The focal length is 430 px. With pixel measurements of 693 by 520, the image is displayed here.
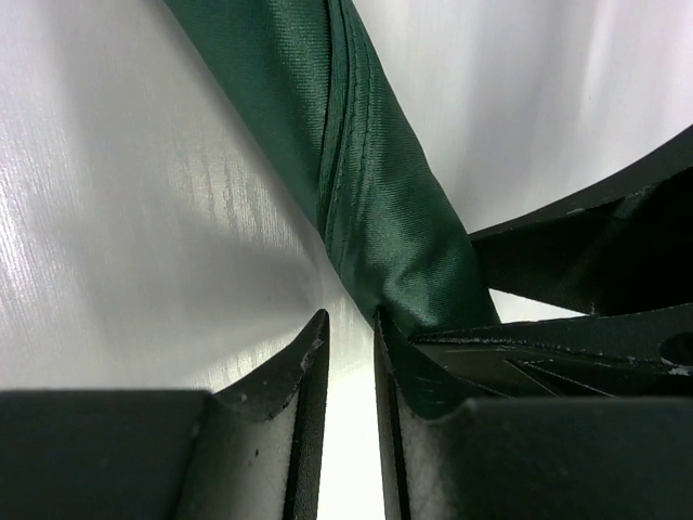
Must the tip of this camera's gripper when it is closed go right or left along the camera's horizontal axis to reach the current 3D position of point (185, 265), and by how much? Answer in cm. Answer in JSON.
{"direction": "left", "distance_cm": 4.8}

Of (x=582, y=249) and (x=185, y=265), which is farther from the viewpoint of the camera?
(x=582, y=249)

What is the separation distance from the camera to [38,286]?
0.350 ft

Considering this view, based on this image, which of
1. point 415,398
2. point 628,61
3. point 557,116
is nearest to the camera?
point 415,398

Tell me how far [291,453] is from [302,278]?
76mm

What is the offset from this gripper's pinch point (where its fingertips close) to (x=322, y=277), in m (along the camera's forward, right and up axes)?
(0.006, -0.009, 0.013)

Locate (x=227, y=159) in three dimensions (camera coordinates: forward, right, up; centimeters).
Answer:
(12.4, -3.7, 3.0)

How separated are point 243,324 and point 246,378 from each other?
2.22 inches

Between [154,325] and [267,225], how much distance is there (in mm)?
46

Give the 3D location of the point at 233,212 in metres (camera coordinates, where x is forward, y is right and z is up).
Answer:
(0.130, -0.036, 0.015)

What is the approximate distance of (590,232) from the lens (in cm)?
14.4

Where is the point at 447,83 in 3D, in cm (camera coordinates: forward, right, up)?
(16.2, 3.7, 6.8)

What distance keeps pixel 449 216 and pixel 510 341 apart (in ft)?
0.147

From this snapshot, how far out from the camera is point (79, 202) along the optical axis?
0.106 metres

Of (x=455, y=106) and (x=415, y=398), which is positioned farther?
(x=455, y=106)

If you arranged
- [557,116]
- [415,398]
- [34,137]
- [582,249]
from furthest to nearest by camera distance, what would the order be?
[557,116] > [582,249] > [34,137] > [415,398]

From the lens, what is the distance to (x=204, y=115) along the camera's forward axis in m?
0.117

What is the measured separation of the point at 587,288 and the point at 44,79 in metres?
0.181

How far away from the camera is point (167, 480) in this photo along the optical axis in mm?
34

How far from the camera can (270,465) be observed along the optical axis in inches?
2.38

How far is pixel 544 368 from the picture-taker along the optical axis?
12.4 centimetres

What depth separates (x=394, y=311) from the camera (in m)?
0.142

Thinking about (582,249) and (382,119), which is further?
(582,249)

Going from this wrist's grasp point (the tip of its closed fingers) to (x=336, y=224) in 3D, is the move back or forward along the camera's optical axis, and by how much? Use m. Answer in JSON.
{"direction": "back", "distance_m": 0.020}

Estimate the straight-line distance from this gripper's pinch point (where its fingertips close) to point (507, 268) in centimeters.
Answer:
6.7

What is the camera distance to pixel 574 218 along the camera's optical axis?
142 mm
